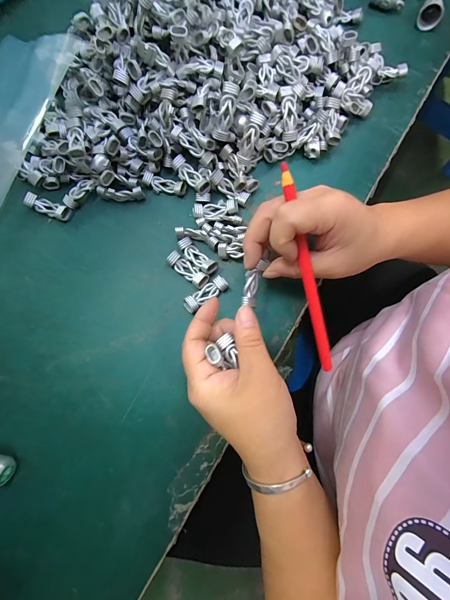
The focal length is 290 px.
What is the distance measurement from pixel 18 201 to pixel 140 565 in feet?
1.166

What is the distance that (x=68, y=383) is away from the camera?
261 millimetres

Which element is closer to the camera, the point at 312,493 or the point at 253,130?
the point at 312,493

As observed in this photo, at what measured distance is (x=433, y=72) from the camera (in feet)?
1.086

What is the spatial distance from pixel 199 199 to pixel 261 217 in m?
0.100

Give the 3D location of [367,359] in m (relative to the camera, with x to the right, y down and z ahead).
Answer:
(0.126, 0.053, 0.255)

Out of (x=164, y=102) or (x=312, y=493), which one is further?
(x=164, y=102)

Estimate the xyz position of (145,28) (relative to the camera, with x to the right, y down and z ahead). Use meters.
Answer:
(-0.081, -0.277, 0.293)

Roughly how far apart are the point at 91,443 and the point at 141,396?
2.27 inches

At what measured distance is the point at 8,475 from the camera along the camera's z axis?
9.12 inches

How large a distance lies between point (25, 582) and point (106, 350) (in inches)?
7.55

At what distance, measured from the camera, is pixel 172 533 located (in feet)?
0.780

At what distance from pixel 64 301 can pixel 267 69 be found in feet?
0.997

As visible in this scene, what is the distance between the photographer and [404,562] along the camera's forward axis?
138 mm

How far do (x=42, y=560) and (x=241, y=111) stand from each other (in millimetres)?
428

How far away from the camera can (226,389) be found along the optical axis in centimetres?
19.6

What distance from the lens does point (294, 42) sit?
11.52 inches

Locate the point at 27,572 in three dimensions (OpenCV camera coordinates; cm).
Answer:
(-16.0, 22.1, 23.3)

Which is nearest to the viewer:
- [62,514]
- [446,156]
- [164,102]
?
[62,514]

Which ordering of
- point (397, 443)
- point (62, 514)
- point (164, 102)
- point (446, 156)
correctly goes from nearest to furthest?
point (397, 443) → point (62, 514) → point (164, 102) → point (446, 156)

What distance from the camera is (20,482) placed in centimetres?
24.2

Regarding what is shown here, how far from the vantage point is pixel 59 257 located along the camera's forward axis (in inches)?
11.47

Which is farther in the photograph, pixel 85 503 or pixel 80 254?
pixel 80 254
